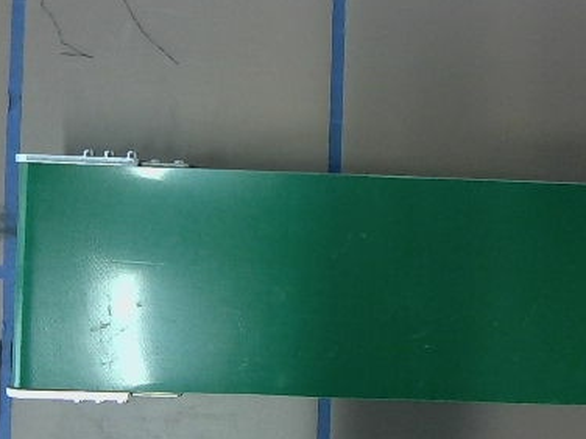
The point at (203, 296) is how far from the camera? No need to be exact. Use a full sentence. The distance from the camera to the point at (203, 296) is 49 cm.
Let me know the depth of the point at (462, 70). No need to be exact. Use a full sentence. The estimated depth of the point at (462, 70) from the camera is 55 cm.
Where along the depth axis is the point at (114, 274), counting from the camera? No need to be exact. Use a full sentence. The camera sees the point at (114, 274) at a depth of 49 cm.
How much is the distance from the point at (462, 70) to the point at (317, 204)? No need to be exact. Reply in plain English. Straight-line distance, the point at (462, 70) to the point at (317, 204): 17 cm.
How far into the scene is the point at (242, 369), counting from the camera? No need to be exact. Use a full sentence. The scene depth at the point at (242, 369) is 49 cm.
camera to the point at (524, 389) distance pls
No need to be exact. Use a full sentence. The depth of the point at (524, 389) is 48 cm.
